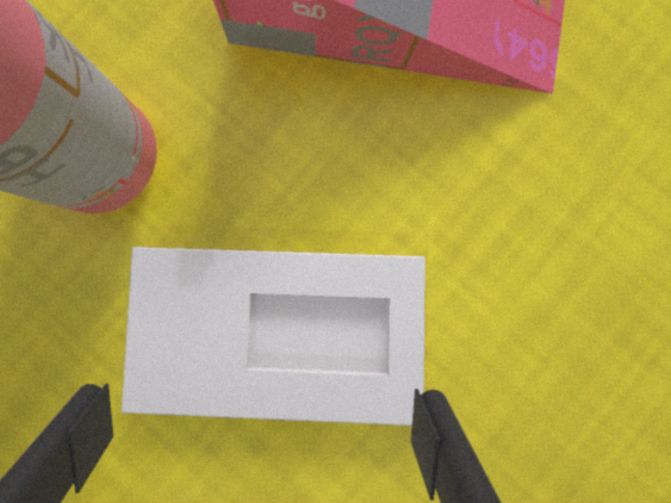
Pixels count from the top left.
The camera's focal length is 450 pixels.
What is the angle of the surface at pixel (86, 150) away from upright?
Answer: 0 degrees
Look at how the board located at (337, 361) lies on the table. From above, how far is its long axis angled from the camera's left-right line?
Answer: 2 degrees
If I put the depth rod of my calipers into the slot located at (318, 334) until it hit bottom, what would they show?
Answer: 0.5 centimetres
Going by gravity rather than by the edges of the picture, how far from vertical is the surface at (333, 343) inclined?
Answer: 90 degrees
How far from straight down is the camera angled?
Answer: 4 degrees
